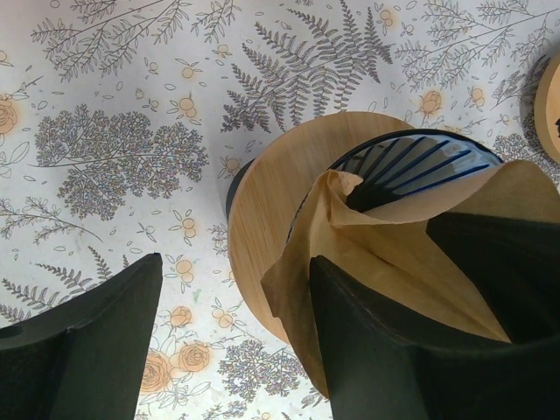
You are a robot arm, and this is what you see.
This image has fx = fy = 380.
For the fingers to line up with the round wooden collar at pixel (282,174), the hand should shift 0.02 m right.
Measured at the fingertips, my distance to the brown paper coffee filter at pixel (377,242) is 0.06 m.
Only counting the approach direction, the round wooden collar at pixel (282,174) is forward of the fingertip plane by 0.04 m.
